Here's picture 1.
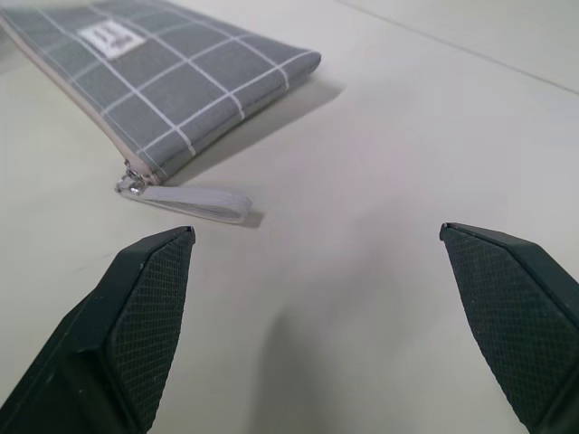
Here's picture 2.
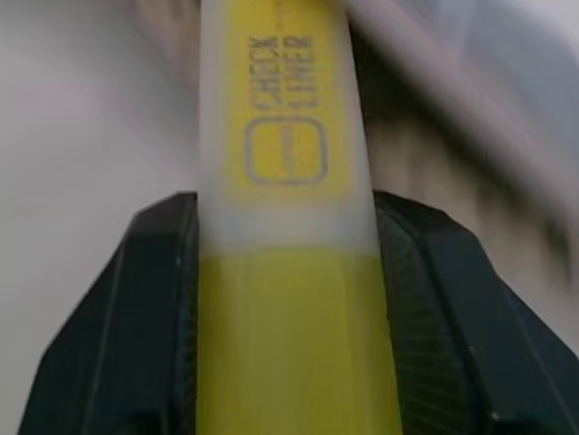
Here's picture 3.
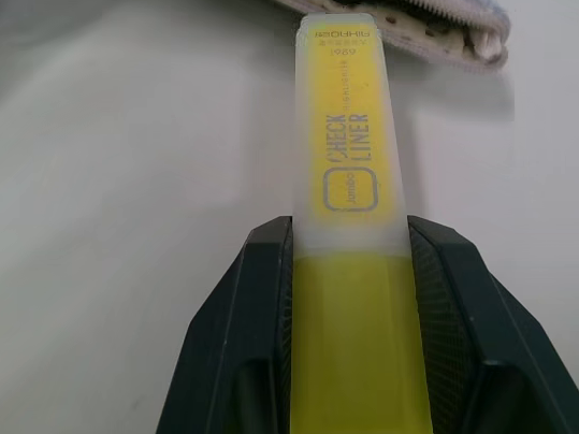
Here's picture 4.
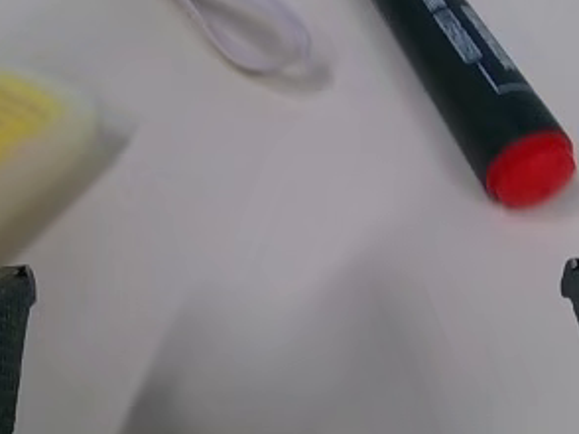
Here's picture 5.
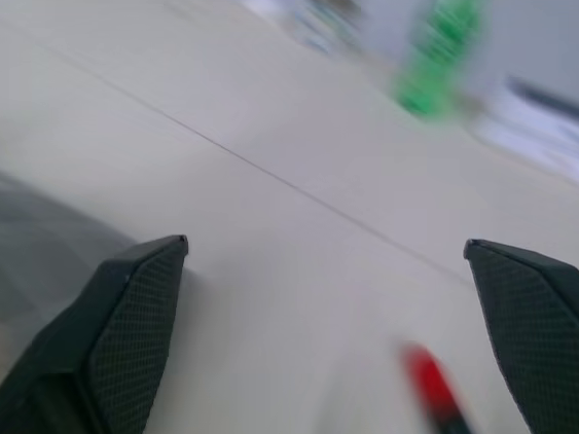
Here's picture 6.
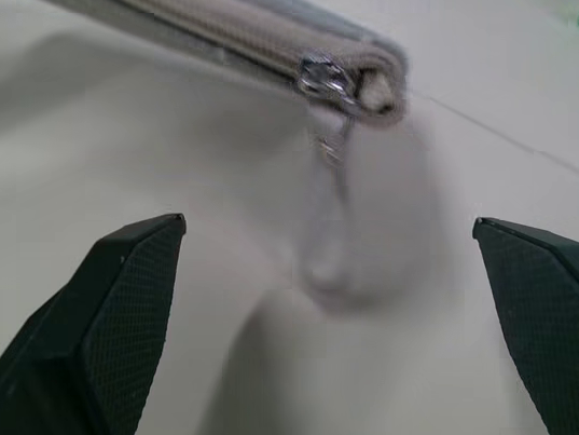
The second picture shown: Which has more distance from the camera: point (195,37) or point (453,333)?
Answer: point (195,37)
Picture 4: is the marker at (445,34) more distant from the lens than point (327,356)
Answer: Yes.
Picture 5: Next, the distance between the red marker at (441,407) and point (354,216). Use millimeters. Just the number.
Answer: 154
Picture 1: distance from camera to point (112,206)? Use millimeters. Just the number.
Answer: 163
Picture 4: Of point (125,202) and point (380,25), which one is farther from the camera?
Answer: point (380,25)
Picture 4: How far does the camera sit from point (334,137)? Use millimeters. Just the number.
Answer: 176
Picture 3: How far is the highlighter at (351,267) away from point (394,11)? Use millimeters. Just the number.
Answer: 103
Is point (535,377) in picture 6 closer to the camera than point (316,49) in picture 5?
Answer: Yes.
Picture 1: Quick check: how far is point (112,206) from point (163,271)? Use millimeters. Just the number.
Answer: 101
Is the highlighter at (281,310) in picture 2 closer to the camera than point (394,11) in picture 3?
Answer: Yes.
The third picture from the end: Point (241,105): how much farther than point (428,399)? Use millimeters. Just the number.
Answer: 41
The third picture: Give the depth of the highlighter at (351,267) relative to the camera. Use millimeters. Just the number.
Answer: 83
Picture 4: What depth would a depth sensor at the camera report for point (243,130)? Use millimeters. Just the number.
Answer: 172
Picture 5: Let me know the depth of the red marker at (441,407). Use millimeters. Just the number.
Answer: 194
